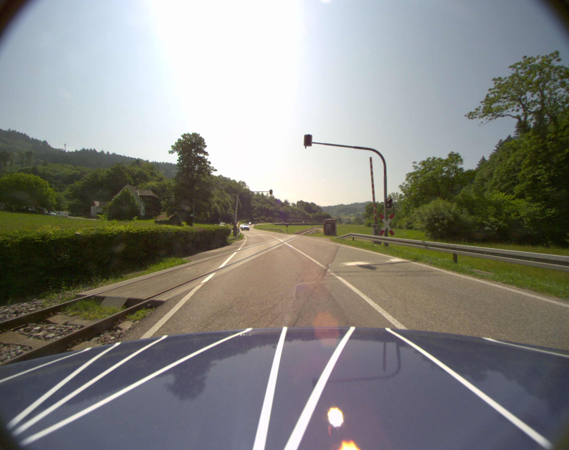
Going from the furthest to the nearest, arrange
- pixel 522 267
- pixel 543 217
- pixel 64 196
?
pixel 64 196, pixel 543 217, pixel 522 267

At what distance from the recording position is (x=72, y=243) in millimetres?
5630

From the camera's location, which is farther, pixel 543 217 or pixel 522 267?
pixel 543 217

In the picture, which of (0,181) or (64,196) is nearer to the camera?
(0,181)

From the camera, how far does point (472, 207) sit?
23.6m

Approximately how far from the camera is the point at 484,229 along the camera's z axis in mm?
21499

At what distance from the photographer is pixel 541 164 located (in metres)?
19.2

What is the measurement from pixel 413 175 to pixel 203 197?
176ft

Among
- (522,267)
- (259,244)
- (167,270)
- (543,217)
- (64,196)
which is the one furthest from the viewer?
(64,196)

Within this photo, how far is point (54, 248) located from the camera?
5.32 metres

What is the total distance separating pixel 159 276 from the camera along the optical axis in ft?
20.8

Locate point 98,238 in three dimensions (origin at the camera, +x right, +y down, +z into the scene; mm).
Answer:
(-5882, 362, 6286)

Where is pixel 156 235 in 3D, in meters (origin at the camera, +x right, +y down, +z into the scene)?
(-5.43, 0.35, 8.37)

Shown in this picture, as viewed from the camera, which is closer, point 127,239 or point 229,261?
point 127,239

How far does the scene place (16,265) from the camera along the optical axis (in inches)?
186

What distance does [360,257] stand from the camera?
9076 mm

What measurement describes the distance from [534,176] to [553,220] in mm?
4675

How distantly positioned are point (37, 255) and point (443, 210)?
29.3 metres

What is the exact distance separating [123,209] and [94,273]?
266 ft

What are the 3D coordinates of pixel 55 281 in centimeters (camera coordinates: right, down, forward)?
(-641, 151, 556)

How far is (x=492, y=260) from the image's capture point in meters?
5.35

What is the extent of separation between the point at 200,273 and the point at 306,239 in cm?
1341

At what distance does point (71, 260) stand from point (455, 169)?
125 feet
